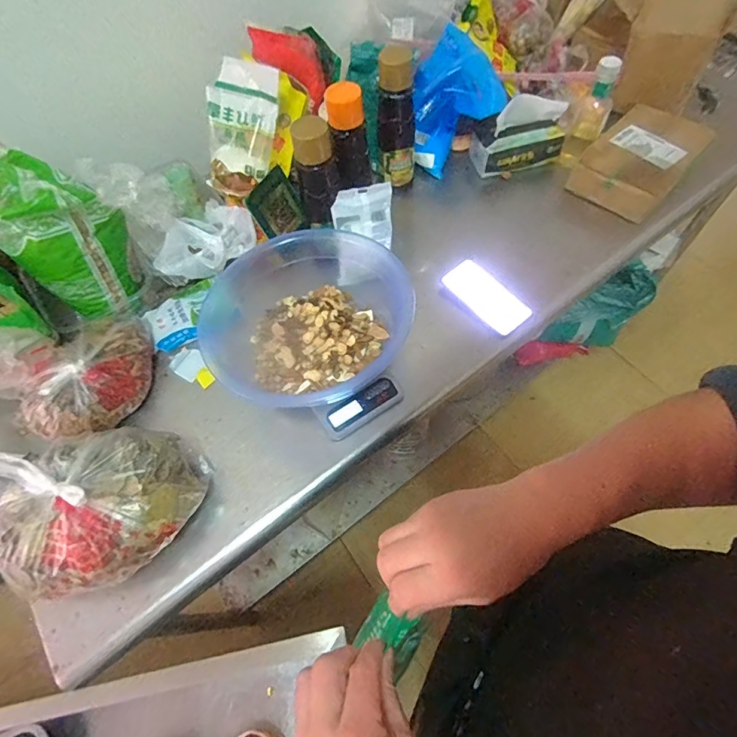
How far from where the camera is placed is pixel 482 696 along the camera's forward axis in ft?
1.168

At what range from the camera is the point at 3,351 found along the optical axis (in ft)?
1.903

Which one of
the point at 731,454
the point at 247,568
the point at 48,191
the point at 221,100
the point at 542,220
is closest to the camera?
the point at 731,454

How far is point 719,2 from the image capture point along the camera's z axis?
28.82 inches

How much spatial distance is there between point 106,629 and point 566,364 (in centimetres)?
128.9

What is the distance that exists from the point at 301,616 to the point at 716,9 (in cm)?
150.9

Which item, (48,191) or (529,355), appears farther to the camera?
(529,355)

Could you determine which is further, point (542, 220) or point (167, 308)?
point (542, 220)

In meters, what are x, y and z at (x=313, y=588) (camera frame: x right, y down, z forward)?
(-0.147, 0.591, 1.188)

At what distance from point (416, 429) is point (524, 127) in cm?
73.9

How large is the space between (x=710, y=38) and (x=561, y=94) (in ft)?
0.789

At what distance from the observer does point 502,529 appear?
30.1cm

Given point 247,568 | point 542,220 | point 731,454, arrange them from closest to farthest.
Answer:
point 731,454
point 542,220
point 247,568

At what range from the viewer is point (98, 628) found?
56.3 cm

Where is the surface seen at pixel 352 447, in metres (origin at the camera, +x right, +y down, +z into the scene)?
(-0.026, 0.125, 0.697)

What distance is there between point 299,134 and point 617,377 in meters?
1.200

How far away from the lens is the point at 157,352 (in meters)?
0.734

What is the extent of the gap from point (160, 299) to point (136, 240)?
0.106 metres

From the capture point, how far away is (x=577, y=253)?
2.889 feet

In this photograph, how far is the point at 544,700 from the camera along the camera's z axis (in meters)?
0.349

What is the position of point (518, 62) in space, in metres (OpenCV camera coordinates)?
(0.324, -0.659, 0.954)

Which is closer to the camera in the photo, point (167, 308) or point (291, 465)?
point (291, 465)

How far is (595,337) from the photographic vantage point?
1.187 metres
